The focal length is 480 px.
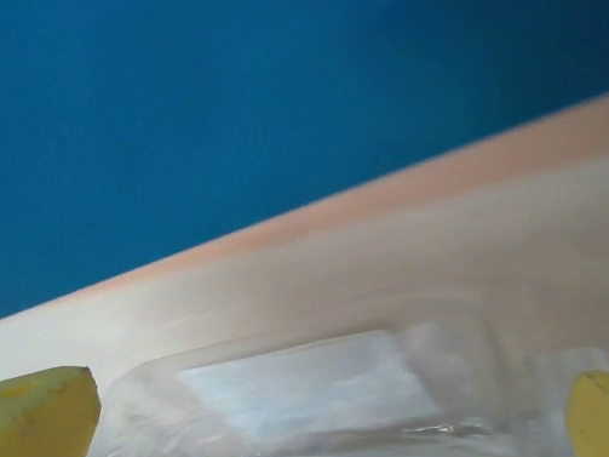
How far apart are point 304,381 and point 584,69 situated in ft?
0.363

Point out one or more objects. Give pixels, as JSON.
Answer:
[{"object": "clear plastic container", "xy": [303, 398]}]

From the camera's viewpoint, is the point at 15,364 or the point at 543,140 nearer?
the point at 543,140

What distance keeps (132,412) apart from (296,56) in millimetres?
151

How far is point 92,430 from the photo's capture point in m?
0.097

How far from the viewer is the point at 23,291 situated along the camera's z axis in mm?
147

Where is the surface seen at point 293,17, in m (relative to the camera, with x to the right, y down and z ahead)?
(-0.002, -0.035, 0.079)

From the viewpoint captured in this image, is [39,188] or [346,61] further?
[39,188]

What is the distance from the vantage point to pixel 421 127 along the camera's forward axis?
3.64 inches

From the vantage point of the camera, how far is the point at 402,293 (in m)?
0.131

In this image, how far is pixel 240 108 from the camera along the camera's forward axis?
0.093 meters

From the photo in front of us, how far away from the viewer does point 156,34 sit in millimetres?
83

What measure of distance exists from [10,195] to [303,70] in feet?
0.260

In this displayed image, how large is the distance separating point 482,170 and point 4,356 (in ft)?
0.587

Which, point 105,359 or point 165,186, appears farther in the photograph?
point 105,359

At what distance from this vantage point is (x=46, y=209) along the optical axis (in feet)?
0.388

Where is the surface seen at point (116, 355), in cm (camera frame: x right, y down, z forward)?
(-6.6, 4.5, 17.1)

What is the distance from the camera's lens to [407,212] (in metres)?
0.109
